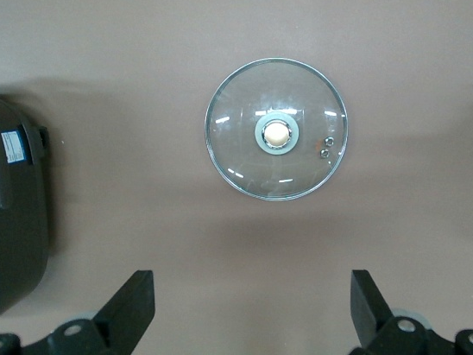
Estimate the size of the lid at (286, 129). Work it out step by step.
True size ~ 23.9 cm
Edge pixels: (205, 129), (347, 129)
Size in pixels = 347 - 205 = 142 px
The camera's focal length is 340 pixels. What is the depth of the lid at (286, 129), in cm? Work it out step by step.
Depth = focal length * true size / size in pixels = 340 * 23.9 / 142 = 57.2 cm
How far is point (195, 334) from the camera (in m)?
0.62
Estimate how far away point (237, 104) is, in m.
0.56
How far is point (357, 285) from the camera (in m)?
0.14
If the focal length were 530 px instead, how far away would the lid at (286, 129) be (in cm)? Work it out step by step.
Depth = focal length * true size / size in pixels = 530 * 23.9 / 142 = 89.2 cm
